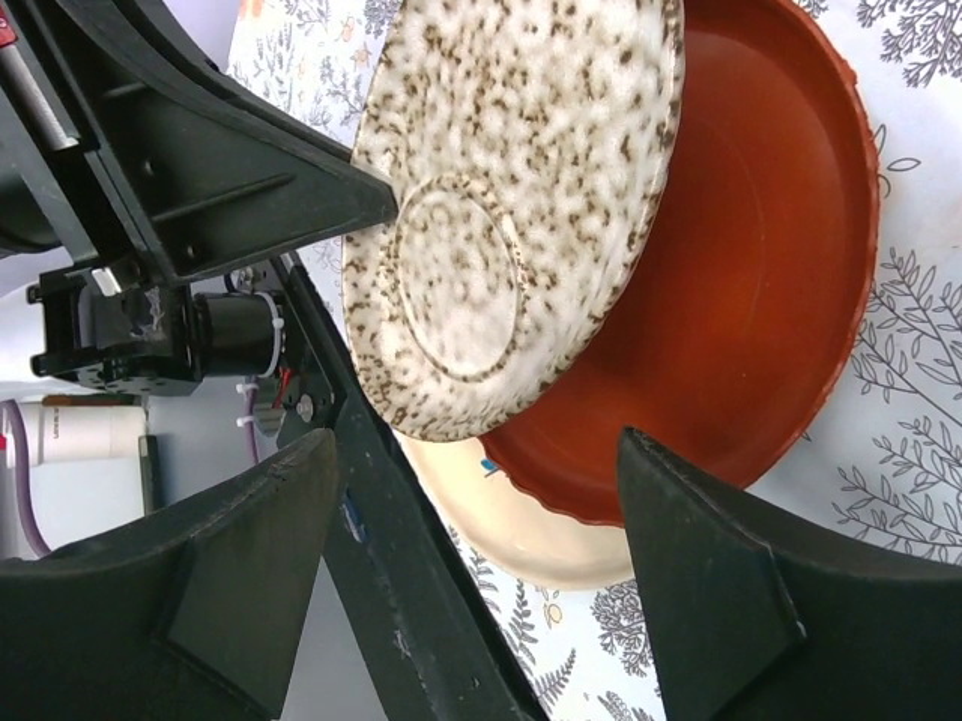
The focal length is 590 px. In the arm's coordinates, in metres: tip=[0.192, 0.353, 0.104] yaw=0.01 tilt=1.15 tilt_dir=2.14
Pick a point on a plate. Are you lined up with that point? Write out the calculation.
Plate: pixel (719, 353)
Where the gripper would land if it went straight down: (671, 423)
Gap right in the image: about 0.027 m
Gap up in the image: about 0.023 m
Image right, in the arm's axes = (cos(yaw), sin(yaw)) = (cos(0.01), sin(0.01)) = (1.000, 0.010)
Image up, in the arm's axes = (-sin(yaw), cos(yaw)) = (-0.010, 1.000)
Move = gap right * image right + gap up * image up = 0.027 * (1.000, 0.010) + 0.023 * (-0.010, 1.000) = (0.027, 0.023) m
Target = tip + move = (0.192, 0.353) + (0.027, 0.023) = (0.219, 0.376) m
Length of the move = sqrt(0.027^2 + 0.023^2) = 0.035 m
Lined up (within 0.02 m)? 0.035 >= 0.02, so no
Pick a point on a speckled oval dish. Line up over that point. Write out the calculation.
Speckled oval dish: pixel (519, 123)
Where the gripper would land if it went straight down: (671, 423)
Gap right in the image: about 0.003 m
Gap up in the image: about 0.084 m
Image right, in the arm's axes = (cos(yaw), sin(yaw)) = (cos(0.01), sin(0.01)) = (1.000, 0.010)
Image up, in the arm's axes = (-sin(yaw), cos(yaw)) = (-0.010, 1.000)
Move = gap right * image right + gap up * image up = 0.003 * (1.000, 0.010) + 0.084 * (-0.010, 1.000) = (0.002, 0.084) m
Target = tip + move = (0.192, 0.353) + (0.002, 0.084) = (0.194, 0.437) m
Length of the move = sqrt(0.002^2 + 0.084^2) = 0.084 m
Lined up before the move (within 0.02 m)? 0.084 >= 0.02, so no
